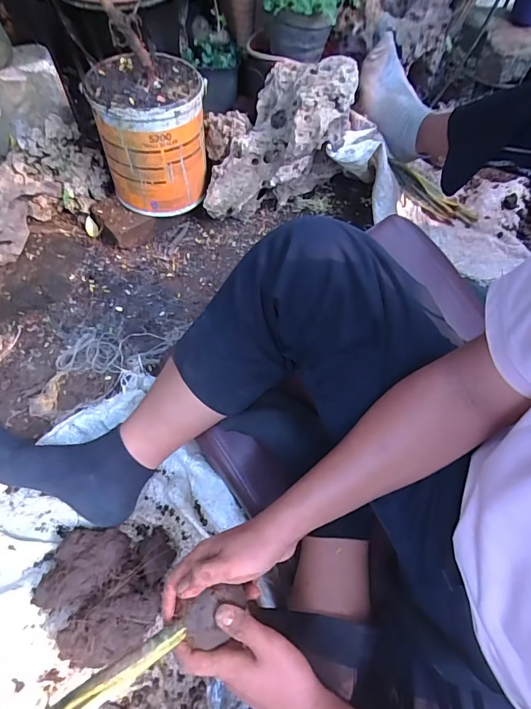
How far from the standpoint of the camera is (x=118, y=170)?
0.687 meters

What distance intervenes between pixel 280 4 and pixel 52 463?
2.643 feet

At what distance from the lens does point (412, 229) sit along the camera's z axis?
66.0 centimetres

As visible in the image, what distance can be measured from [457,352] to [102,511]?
466 mm

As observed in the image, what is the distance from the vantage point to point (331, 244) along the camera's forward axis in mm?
404

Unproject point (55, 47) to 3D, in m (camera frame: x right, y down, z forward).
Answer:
(-0.466, -0.682, 0.892)

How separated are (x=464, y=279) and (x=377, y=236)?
7.25 inches

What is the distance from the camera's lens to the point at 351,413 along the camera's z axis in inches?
16.75

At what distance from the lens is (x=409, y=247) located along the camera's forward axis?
2.092ft

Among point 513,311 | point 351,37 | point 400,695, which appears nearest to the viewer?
point 513,311

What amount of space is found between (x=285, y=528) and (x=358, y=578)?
13.5 cm

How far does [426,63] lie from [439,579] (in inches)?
39.43

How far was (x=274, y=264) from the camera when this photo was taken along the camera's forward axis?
41.2 cm

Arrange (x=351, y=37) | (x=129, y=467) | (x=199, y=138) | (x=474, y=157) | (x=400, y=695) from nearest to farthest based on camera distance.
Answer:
(x=400, y=695) < (x=129, y=467) < (x=474, y=157) < (x=199, y=138) < (x=351, y=37)

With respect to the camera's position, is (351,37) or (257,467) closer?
(257,467)

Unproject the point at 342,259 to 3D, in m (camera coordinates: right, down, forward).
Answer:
(0.077, -0.095, 0.401)

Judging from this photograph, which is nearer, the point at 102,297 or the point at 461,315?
the point at 461,315

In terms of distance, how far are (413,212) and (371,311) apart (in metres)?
0.521

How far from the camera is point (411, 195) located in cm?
83.1

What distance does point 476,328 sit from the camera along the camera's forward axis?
2.063 feet

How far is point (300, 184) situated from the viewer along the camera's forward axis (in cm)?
77.2

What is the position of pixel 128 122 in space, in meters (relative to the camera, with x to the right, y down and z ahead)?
(-0.203, -0.346, 0.599)

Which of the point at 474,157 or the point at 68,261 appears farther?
the point at 68,261
